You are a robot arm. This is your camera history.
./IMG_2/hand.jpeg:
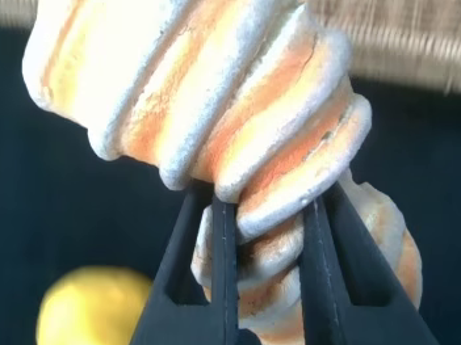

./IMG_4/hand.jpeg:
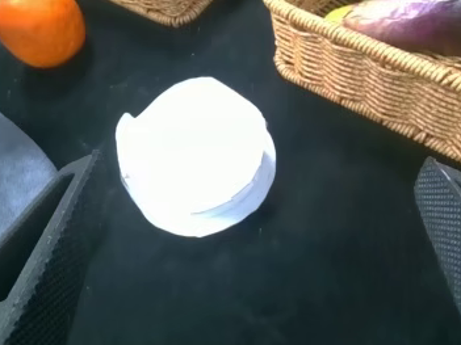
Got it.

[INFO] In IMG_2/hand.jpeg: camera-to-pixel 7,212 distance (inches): 10
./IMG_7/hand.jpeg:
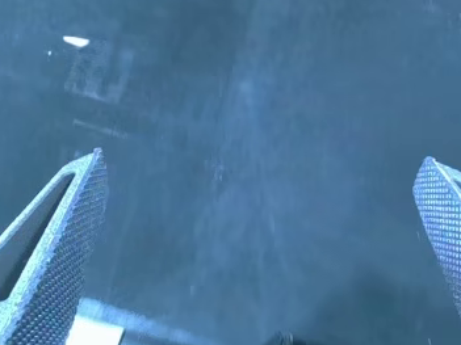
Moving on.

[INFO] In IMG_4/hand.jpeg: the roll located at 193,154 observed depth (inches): 11
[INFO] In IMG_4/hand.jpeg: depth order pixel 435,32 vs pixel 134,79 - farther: pixel 134,79
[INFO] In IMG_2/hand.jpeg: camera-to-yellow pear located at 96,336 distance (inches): 8
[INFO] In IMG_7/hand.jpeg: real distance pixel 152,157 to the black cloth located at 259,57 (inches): 4
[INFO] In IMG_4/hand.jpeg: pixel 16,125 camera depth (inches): 15
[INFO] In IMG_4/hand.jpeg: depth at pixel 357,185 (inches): 11
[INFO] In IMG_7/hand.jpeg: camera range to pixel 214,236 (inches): 12
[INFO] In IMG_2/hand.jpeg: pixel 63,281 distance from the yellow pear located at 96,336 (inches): 3
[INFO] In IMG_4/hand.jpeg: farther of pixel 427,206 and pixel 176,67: pixel 176,67
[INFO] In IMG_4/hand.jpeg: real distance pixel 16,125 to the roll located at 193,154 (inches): 7
